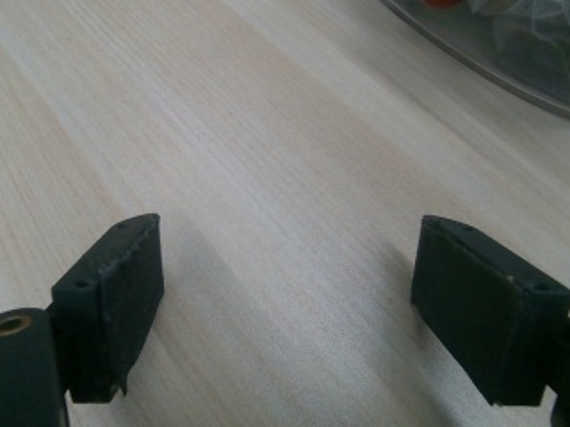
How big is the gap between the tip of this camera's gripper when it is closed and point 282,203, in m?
0.01

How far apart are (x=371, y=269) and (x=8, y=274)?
0.10m

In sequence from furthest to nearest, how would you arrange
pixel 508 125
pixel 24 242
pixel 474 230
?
1. pixel 508 125
2. pixel 24 242
3. pixel 474 230

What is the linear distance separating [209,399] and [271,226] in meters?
0.05

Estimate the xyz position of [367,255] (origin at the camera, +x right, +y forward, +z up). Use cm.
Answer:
(2.3, 11.2, -1.2)

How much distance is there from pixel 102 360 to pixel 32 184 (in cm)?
7.8

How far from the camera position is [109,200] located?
0.11m

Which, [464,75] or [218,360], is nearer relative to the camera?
[218,360]

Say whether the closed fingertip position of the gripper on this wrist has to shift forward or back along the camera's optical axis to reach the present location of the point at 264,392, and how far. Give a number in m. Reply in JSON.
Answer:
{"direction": "back", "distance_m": 0.018}

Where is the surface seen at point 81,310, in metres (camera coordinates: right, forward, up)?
(-0.033, 0.060, -0.016)

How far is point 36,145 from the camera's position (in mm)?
121

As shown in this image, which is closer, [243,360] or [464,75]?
[243,360]

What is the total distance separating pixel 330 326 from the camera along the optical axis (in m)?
0.10

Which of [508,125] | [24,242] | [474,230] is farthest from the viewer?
[508,125]

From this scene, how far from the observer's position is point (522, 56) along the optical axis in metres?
0.13

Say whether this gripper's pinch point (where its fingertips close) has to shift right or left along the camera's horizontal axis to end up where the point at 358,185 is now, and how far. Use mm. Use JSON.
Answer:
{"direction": "right", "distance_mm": 23}

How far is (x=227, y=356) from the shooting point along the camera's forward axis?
0.320ft

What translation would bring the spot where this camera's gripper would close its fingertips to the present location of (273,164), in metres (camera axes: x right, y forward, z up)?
(-0.003, 0.010, 0.022)

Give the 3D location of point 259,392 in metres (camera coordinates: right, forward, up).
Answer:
(-0.006, 0.095, -0.044)

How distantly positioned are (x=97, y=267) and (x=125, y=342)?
0.02 m

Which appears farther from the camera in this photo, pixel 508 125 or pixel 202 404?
pixel 508 125

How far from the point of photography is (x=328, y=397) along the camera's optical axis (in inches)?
3.75

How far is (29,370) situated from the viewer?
0.05 meters

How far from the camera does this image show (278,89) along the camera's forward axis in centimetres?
13.7

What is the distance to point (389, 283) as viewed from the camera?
0.357ft

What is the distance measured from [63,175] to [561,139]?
16.2cm

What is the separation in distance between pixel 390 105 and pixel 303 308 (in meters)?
0.08
